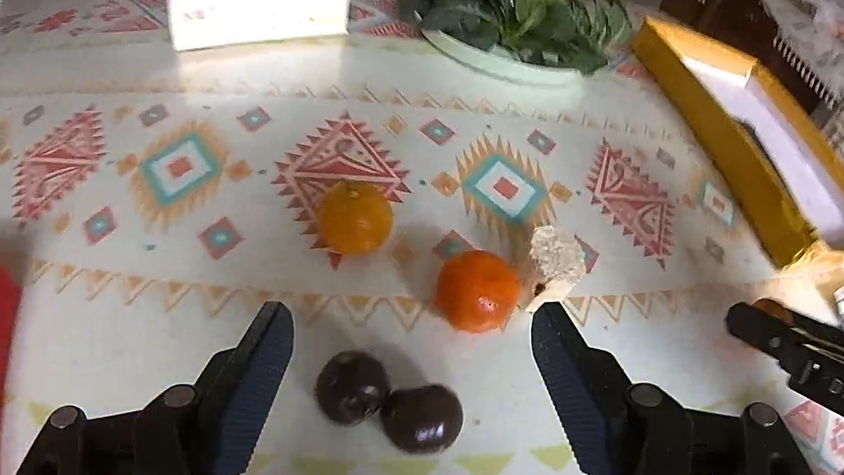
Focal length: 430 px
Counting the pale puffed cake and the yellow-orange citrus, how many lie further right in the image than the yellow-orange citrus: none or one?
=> one
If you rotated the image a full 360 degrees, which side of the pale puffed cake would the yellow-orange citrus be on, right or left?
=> left
